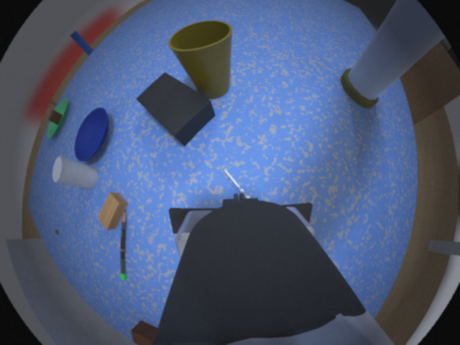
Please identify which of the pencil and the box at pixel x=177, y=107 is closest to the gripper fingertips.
box
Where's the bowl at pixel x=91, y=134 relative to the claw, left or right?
left
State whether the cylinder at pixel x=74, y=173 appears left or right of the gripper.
left
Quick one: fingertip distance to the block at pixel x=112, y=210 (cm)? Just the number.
18.9
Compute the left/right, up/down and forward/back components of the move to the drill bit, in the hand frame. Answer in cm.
0.2 to the left / 0.7 up / 2.6 forward
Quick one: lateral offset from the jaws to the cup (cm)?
3.4 to the left
